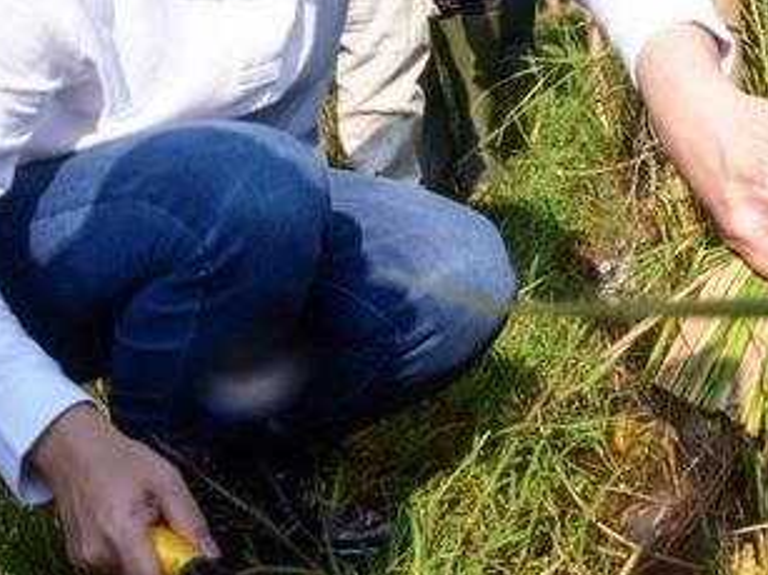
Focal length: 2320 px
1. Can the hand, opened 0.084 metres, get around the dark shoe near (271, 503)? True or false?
False.
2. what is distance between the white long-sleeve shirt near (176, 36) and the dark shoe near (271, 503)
Somewhere around 0.45 metres.
